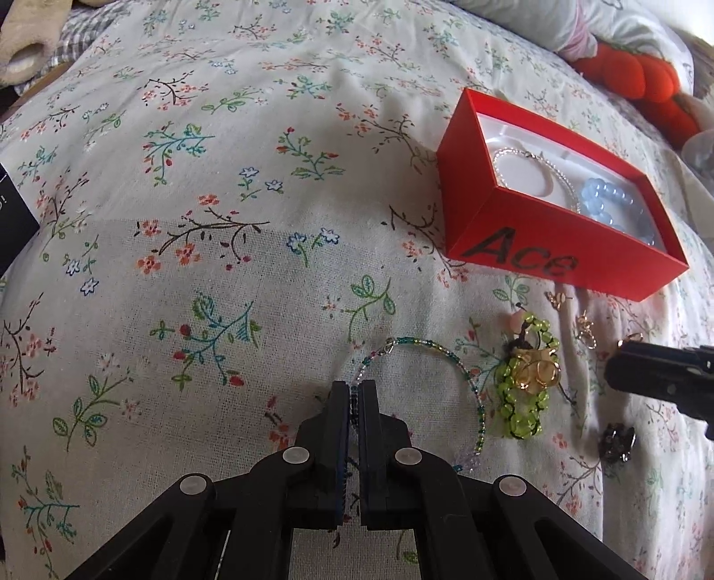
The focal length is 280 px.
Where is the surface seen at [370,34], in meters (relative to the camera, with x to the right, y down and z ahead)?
(0.015, -0.320, 0.301)

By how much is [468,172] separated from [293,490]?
0.156 m

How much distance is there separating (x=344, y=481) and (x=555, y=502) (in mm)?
116

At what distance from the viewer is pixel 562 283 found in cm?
18.3

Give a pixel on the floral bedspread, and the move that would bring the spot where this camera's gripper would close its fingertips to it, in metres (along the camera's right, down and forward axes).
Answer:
(223, 200), offset (-0.066, -0.083, 0.016)

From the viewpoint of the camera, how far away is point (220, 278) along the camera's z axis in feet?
0.424

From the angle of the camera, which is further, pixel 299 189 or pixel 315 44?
pixel 315 44

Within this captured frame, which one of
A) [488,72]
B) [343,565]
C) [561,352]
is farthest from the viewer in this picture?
[488,72]

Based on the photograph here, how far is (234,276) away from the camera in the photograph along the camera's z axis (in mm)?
131

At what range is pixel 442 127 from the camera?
0.223 meters

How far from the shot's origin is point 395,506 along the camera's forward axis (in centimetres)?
6.5

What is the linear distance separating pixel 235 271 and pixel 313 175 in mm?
72

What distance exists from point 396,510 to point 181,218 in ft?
0.479

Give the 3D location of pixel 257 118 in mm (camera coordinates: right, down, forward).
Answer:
(-65, -117, 181)

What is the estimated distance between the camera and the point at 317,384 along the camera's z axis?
0.122m

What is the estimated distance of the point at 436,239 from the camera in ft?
0.563

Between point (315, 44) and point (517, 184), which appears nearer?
point (517, 184)

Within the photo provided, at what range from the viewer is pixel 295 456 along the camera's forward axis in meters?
0.077

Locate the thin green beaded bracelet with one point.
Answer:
[439, 358]

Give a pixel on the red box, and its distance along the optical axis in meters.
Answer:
[558, 263], 0.164 meters
